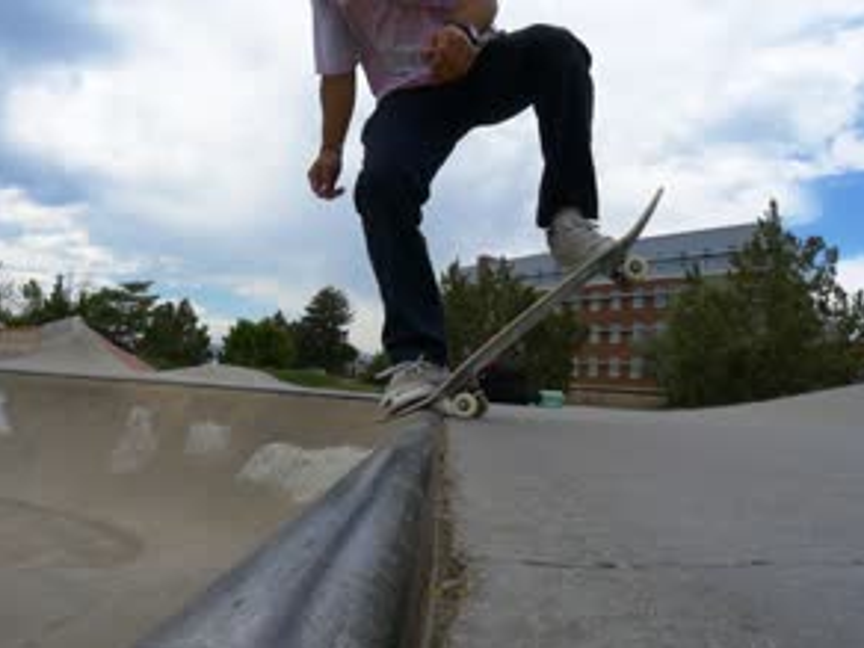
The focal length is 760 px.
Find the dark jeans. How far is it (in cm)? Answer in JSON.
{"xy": [430, 146], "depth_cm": 161.2}
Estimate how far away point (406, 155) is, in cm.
155.9
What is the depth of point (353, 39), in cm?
164.7
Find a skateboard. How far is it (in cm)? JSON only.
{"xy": [534, 315], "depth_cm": 154.6}
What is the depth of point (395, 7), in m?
1.608
